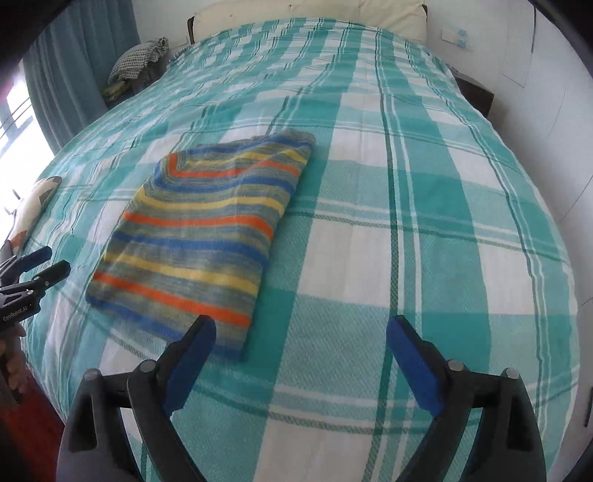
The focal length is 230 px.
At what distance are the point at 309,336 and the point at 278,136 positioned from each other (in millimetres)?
233

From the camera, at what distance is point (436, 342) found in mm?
145

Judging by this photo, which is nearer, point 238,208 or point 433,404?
point 433,404

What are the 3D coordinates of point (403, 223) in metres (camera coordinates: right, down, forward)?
(0.100, -0.030, 0.203)

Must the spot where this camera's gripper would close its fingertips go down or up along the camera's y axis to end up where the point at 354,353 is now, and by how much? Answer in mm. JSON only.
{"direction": "down", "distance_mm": 34}

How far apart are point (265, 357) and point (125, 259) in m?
0.168

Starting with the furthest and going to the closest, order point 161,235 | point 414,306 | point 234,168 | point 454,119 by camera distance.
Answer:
point 454,119, point 234,168, point 161,235, point 414,306

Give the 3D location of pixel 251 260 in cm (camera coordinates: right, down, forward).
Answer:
(-3.6, 0.5, 17.3)

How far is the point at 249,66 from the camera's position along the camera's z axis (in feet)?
2.344

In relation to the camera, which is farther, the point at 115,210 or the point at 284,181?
the point at 115,210

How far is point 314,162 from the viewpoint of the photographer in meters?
0.257

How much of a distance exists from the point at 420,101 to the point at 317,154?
12.99 inches

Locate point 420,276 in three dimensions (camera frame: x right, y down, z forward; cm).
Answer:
(10.3, 1.8, 17.5)

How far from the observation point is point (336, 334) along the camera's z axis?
15.8 centimetres

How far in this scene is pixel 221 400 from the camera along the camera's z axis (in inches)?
5.28

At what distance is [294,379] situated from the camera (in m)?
0.143

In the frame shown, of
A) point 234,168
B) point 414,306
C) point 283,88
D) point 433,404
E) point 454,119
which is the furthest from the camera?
point 283,88

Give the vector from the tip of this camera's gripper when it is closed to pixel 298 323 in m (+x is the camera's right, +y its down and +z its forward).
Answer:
(-0.001, 0.015, 0.035)

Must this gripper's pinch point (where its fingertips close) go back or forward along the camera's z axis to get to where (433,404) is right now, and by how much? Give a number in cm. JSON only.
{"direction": "back", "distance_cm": 6.9}

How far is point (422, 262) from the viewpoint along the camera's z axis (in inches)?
7.11

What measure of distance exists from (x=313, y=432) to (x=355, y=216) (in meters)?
0.187

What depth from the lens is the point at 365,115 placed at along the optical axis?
0.315 meters

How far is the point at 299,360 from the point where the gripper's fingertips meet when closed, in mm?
44

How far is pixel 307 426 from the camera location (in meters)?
0.123

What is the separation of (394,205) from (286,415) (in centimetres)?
21.0

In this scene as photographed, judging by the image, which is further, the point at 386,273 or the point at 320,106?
the point at 320,106

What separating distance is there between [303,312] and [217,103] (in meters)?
0.449
